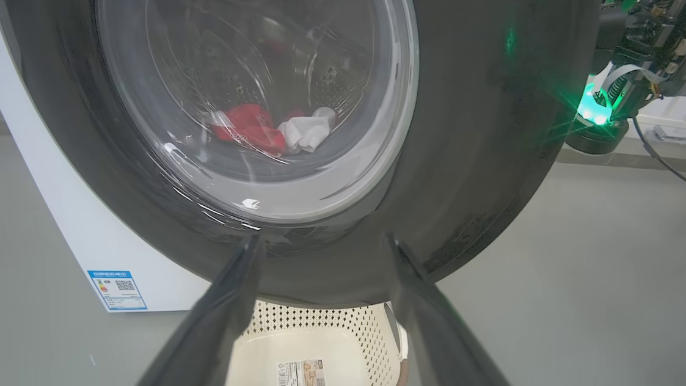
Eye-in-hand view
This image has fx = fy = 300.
<question>In this picture, how far from the camera is the spot at <291, 324>? Tell me briefly.</question>
<answer>Seen from the camera, the spot at <291, 324> lies at a depth of 527 mm.</answer>
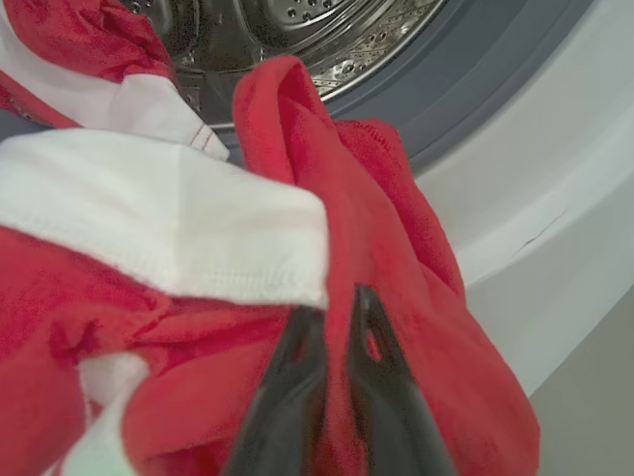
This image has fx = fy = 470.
<question>In this picture, how far from the camera is the spot at <492, 263>? Tell me briefly.</question>
<answer>Seen from the camera, the spot at <492, 263> lies at a depth of 254 mm.</answer>
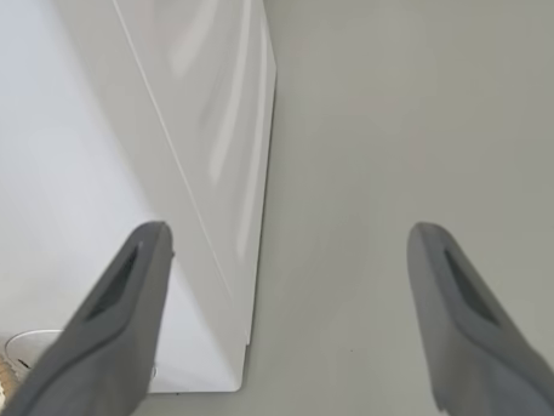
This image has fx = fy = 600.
<question>In this picture, how far from the camera is the spot at <550, 260>? Tell me briefly.</question>
<answer>Seen from the camera, the spot at <550, 260> lies at a depth of 520 mm.</answer>
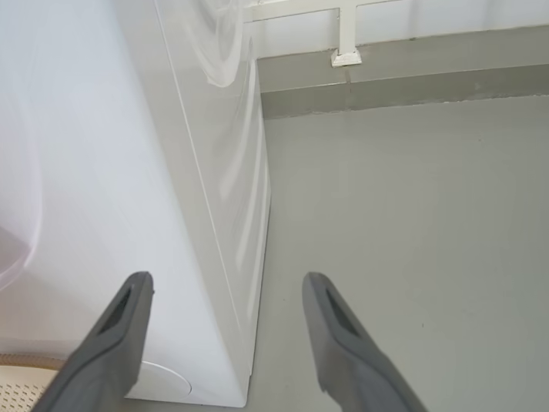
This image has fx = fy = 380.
<question>In this picture, how far from the camera is the spot at <169, 89>? Tell me briefly.</question>
<answer>Seen from the camera, the spot at <169, 89> lies at a depth of 221 mm.</answer>
